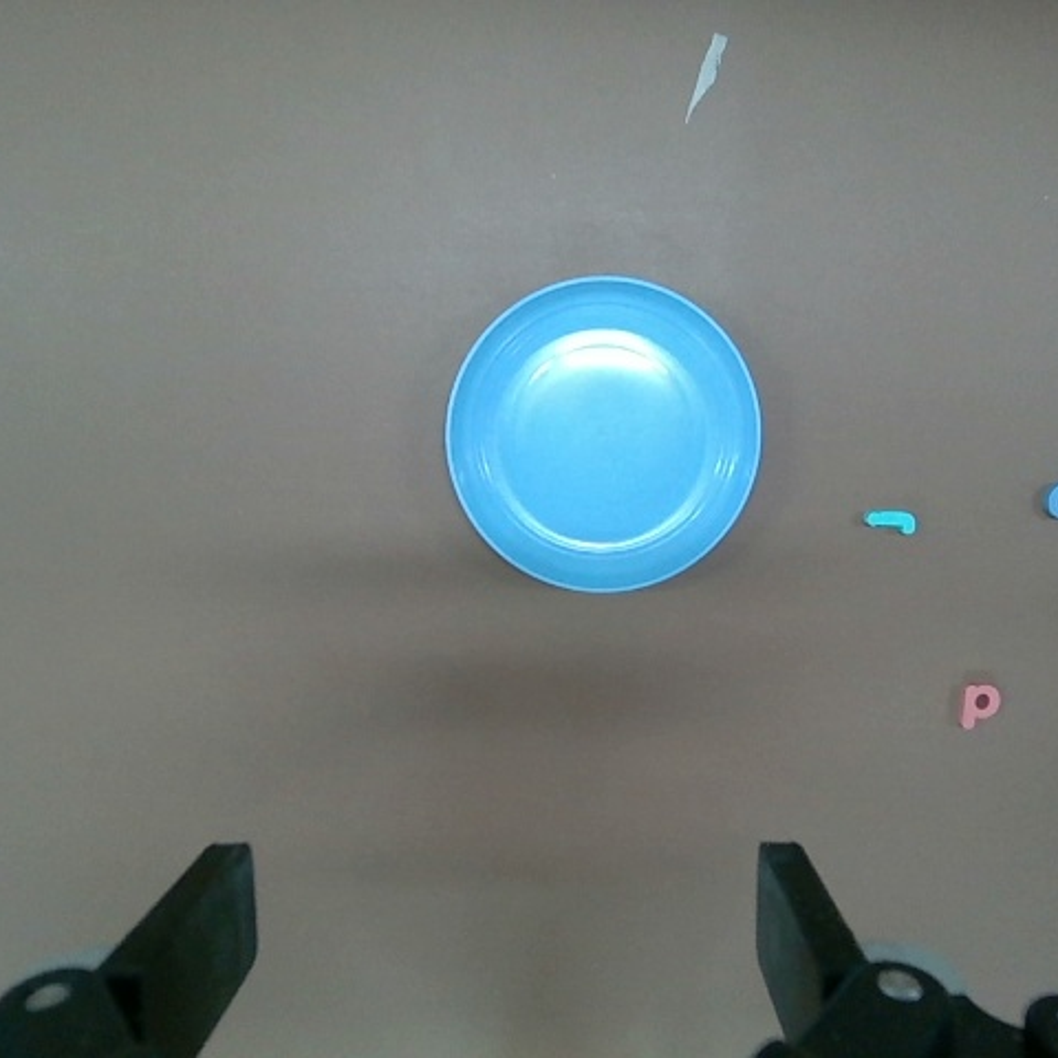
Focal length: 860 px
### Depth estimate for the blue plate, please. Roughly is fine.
546 mm.

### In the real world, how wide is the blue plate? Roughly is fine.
195 mm.

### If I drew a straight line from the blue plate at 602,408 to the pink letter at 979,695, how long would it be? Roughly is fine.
330 mm.

